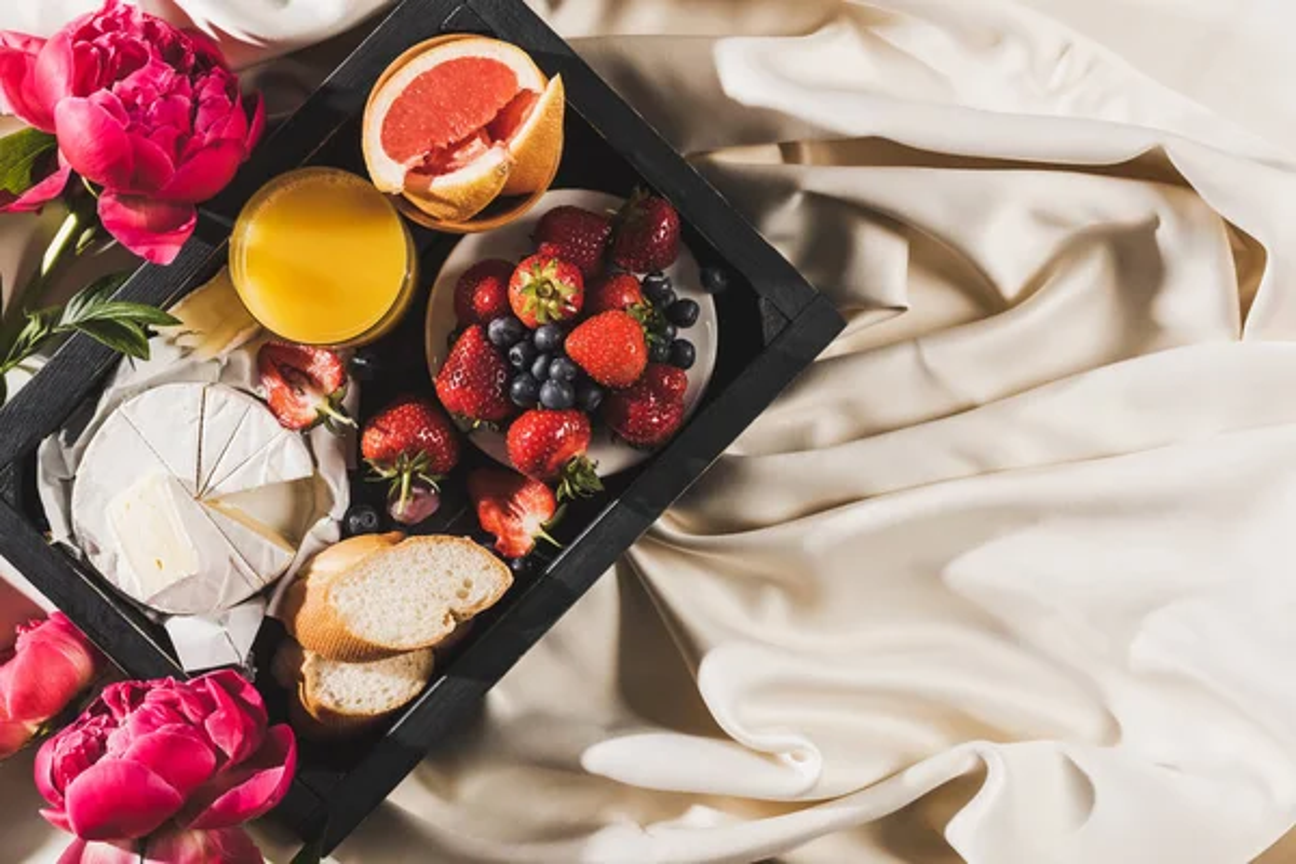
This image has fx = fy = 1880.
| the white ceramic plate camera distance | 35 inches |
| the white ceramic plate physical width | 5 inches |
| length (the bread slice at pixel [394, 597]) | 4 inches |
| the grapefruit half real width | 4 inches |
